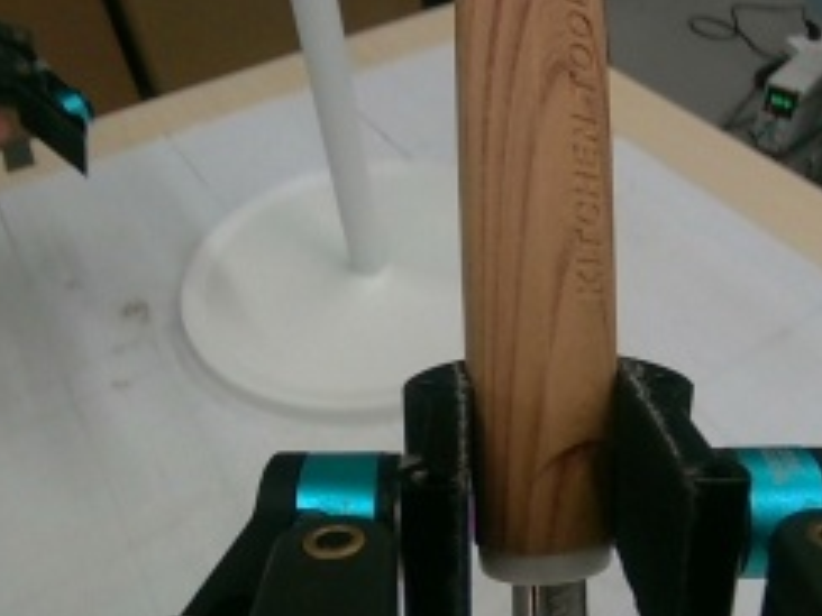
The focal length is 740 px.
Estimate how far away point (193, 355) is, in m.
0.384
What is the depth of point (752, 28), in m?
1.984
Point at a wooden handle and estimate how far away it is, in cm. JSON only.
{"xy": [530, 58], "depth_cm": 9.4}
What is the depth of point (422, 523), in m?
0.080
